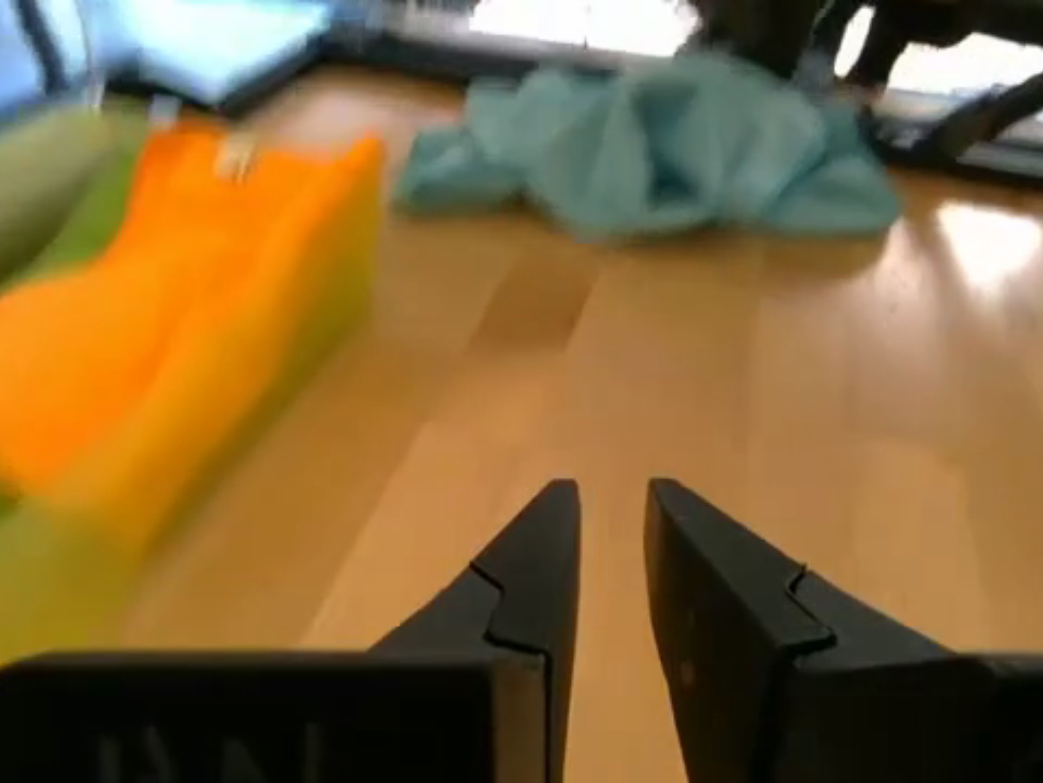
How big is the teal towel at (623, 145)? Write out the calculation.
Real span ≈ 30.1 cm
Opposite edges: (410, 150), (860, 141)
Span in pixels = √((860 - 410)² + (150 - 141)²) = 450 px
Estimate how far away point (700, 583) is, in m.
0.076
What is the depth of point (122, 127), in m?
0.361
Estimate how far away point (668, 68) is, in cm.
41.9
